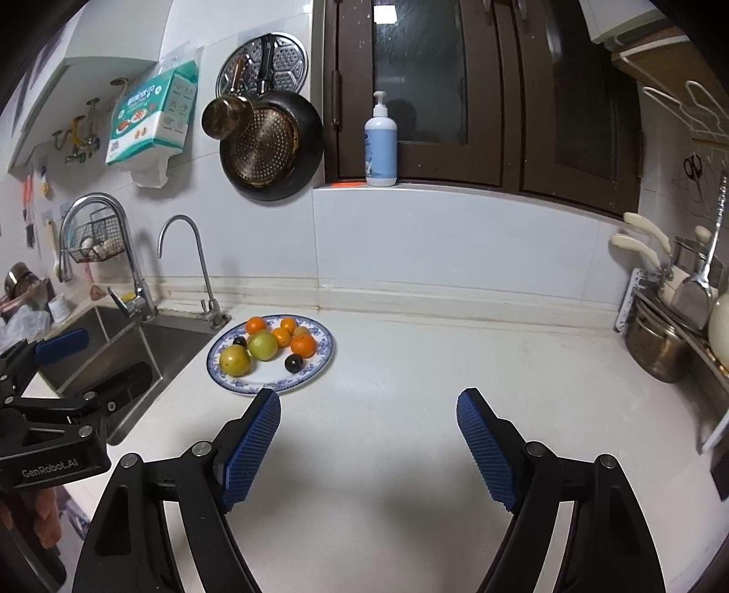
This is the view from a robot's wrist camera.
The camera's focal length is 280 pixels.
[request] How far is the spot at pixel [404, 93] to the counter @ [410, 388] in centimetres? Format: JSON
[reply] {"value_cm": 54.5}
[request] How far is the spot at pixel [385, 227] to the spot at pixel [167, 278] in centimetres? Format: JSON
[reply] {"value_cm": 62.3}
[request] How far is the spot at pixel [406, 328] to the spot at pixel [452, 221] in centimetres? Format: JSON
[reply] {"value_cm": 21.5}
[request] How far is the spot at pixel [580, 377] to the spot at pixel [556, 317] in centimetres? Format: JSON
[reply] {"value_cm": 17.4}
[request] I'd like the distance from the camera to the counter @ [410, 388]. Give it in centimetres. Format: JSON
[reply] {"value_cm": 38.5}
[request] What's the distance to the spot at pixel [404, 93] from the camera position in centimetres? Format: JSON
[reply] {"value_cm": 42.9}
